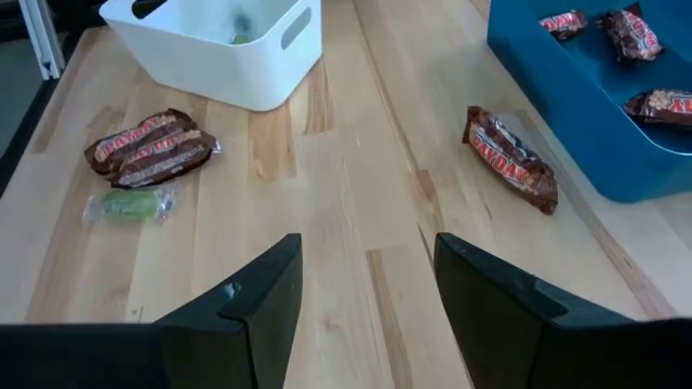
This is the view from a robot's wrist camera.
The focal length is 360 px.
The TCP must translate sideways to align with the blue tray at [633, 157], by 17.9 centimeters right.
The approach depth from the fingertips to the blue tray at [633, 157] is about 12.9 centimeters.
